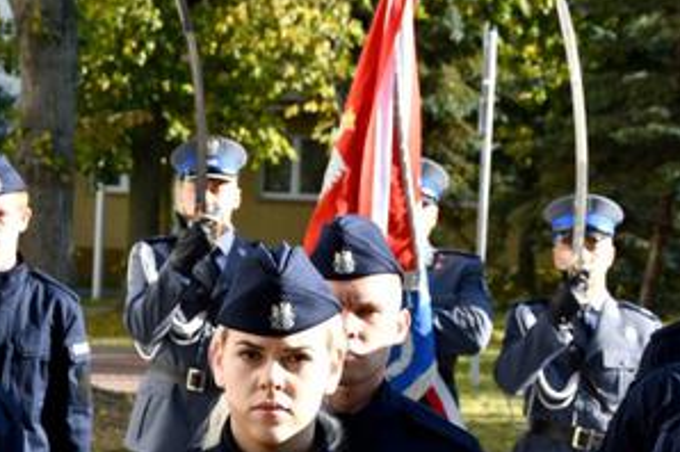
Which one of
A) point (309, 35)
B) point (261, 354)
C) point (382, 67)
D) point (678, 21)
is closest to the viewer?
point (261, 354)

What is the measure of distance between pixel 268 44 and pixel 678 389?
19658mm

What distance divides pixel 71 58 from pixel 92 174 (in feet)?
58.3

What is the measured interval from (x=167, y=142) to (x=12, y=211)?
28452 millimetres

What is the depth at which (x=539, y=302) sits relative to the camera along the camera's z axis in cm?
799

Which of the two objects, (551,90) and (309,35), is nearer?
(309,35)

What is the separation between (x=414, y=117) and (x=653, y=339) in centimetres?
179

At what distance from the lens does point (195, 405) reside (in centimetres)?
893

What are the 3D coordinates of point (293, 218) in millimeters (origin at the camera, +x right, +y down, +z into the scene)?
(-1159, -197, 50187)

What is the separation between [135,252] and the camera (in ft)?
30.0

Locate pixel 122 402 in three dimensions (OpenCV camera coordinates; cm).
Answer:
(-189, 153, 1747)

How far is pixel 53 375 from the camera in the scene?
7584 mm

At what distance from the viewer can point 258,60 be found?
25.4 meters

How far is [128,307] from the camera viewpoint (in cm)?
878

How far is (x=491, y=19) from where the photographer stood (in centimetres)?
3158

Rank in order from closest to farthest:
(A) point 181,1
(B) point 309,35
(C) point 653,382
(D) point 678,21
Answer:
(C) point 653,382
(A) point 181,1
(B) point 309,35
(D) point 678,21

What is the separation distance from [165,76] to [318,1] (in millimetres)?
6883

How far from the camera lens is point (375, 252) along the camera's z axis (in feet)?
16.9

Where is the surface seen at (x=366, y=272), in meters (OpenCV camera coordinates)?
(0.07, 0.12, 5.09)

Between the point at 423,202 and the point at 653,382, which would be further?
the point at 423,202

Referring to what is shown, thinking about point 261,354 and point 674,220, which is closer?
point 261,354

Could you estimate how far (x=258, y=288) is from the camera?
4011 mm

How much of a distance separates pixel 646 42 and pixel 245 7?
932cm
